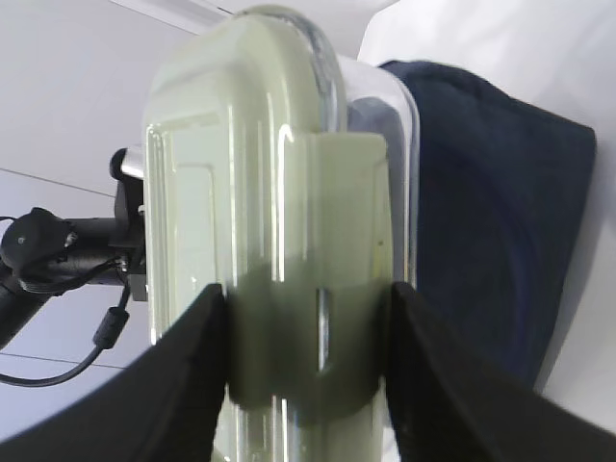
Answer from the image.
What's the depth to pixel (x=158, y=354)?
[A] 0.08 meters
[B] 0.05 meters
[A] 0.08 meters
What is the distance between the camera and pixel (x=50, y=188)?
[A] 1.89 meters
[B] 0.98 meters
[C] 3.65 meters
[B] 0.98 meters
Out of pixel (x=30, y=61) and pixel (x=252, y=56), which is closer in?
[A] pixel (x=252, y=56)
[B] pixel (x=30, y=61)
[A] pixel (x=252, y=56)
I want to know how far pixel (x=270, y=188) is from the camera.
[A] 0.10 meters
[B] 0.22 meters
[A] 0.10 meters
